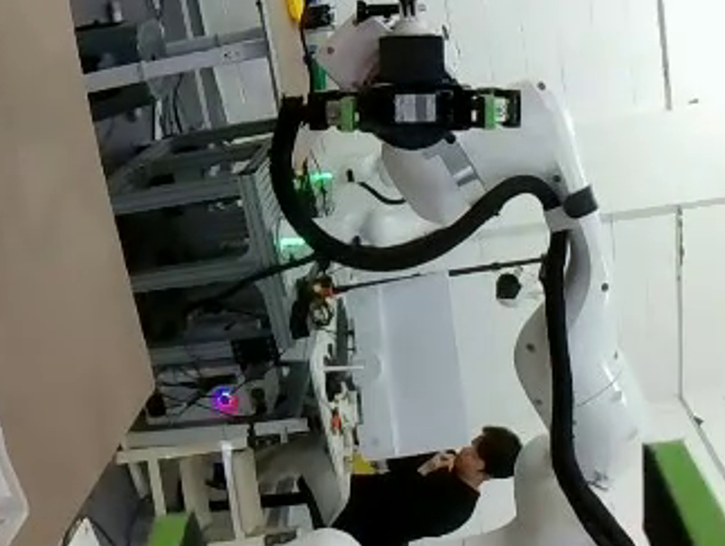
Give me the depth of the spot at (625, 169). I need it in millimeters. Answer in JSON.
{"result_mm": 3868}
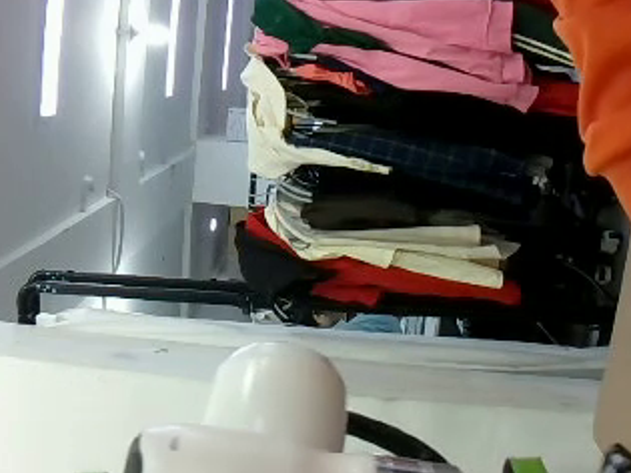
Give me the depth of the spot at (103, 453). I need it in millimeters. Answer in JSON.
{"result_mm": 1865}
